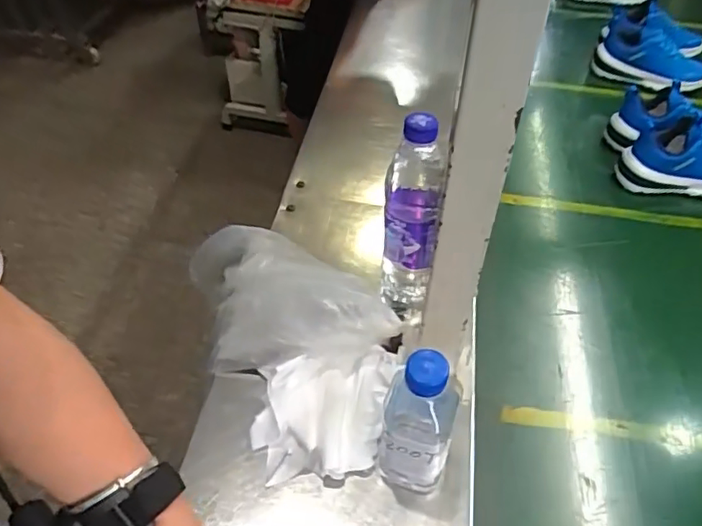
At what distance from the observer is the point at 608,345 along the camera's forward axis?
0.648 metres

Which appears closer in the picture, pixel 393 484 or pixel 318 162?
pixel 393 484

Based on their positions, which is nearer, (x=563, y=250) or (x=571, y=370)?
(x=571, y=370)

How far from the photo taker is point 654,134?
78.1 centimetres

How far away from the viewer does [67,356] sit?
35.5 centimetres

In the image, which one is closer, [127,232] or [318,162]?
[318,162]

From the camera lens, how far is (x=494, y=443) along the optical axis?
562 mm

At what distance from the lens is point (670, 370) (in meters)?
0.626

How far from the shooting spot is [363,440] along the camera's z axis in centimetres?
52.3

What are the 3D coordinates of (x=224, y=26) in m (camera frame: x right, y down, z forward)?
(-0.372, -0.697, 1.701)

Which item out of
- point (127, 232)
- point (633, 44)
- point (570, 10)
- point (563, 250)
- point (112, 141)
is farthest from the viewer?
point (112, 141)

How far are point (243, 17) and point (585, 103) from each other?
101.7 centimetres

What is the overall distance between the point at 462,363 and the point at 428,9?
0.820 m

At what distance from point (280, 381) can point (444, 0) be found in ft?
2.863

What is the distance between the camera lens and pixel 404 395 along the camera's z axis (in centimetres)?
49.7

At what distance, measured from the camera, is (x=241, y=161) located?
2.042 meters

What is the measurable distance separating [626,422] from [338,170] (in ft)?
1.612

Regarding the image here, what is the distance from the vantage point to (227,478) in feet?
1.728

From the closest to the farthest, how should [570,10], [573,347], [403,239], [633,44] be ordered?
[403,239]
[573,347]
[633,44]
[570,10]

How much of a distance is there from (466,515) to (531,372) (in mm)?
193

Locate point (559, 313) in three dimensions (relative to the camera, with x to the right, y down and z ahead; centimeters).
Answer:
(25.0, 6.0, 66.7)

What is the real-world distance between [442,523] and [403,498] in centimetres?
3.9

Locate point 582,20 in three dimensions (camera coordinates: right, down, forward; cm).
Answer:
(48.4, -50.7, 116.8)
